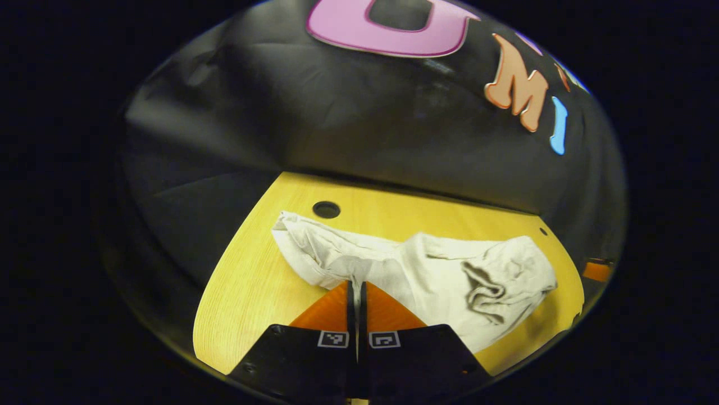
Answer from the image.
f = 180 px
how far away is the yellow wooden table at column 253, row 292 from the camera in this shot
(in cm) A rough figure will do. 18
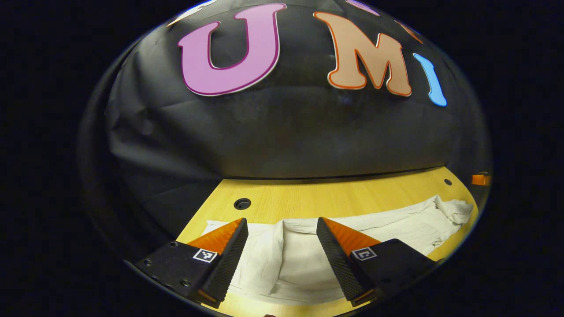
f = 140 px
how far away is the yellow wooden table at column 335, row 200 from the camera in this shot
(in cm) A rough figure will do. 37
